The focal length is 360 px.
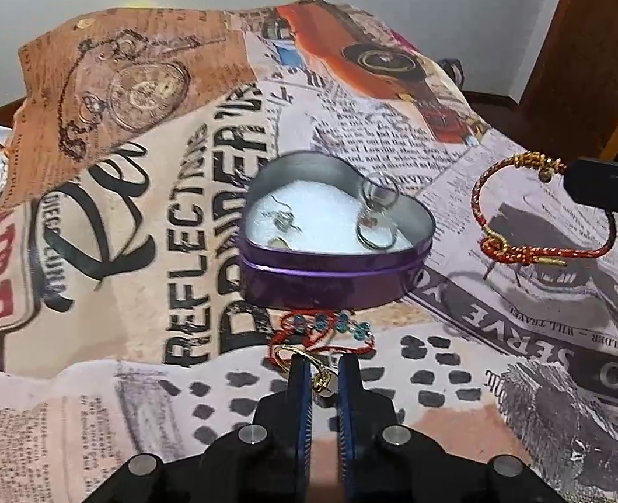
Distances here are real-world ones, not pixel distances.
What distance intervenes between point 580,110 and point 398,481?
2088mm

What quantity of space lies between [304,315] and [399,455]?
3.81 inches

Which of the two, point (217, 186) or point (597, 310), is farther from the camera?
point (217, 186)

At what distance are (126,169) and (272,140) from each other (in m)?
0.121

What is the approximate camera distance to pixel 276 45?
57.7cm

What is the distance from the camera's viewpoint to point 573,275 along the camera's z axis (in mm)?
188

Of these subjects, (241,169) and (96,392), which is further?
(241,169)

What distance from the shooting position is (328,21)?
25.00 inches

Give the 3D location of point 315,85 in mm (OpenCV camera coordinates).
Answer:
(6, -201, 401)

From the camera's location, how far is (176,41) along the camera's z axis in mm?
478

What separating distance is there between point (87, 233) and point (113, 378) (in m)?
0.120

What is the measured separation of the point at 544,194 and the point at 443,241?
0.436 ft

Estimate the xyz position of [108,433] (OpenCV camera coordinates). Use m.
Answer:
(-0.082, 0.071, 0.113)

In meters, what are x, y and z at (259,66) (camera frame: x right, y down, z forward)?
(-0.068, -0.252, 0.438)

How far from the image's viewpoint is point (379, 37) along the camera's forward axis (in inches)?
24.88

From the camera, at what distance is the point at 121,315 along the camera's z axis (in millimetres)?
169

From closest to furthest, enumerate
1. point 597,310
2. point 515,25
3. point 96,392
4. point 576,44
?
point 96,392 < point 597,310 < point 576,44 < point 515,25

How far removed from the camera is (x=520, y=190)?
259 millimetres

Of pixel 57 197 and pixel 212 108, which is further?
pixel 212 108

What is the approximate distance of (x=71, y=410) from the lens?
117 millimetres

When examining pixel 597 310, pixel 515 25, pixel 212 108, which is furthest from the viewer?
pixel 515 25

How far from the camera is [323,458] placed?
11.0 cm

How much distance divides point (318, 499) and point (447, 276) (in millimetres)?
138
